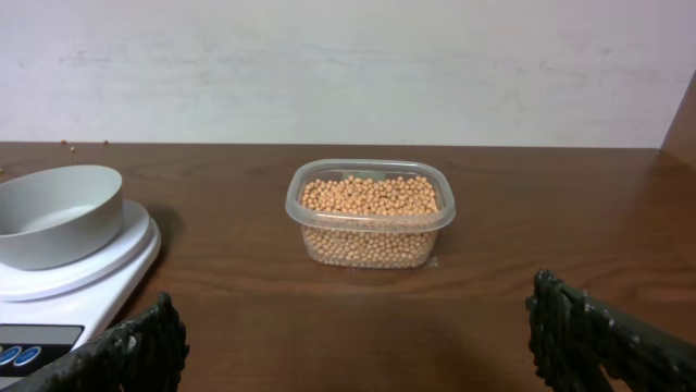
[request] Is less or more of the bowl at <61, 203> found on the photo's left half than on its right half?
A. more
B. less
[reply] A
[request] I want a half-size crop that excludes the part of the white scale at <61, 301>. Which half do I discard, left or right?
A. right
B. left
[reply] B
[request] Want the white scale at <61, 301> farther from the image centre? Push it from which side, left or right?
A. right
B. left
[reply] A
